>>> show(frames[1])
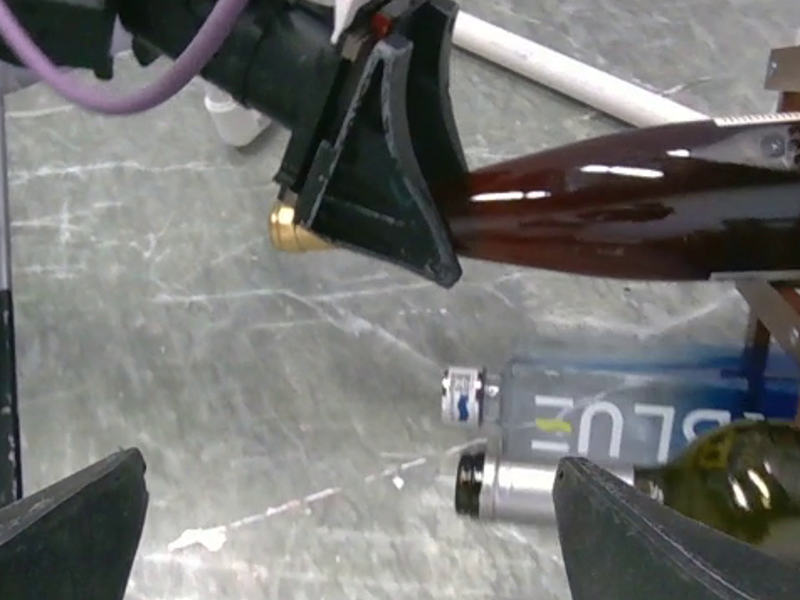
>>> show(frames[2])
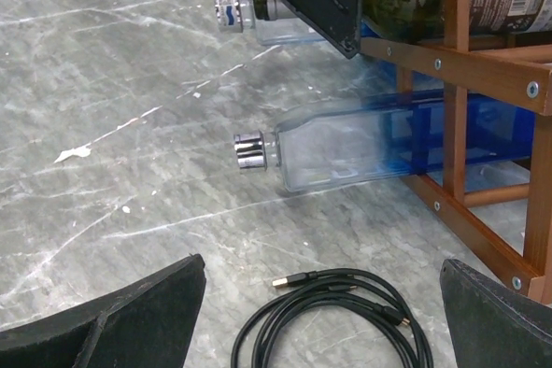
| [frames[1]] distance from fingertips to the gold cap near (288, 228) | 0.26m |
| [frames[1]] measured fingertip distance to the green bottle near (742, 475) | 0.18m |
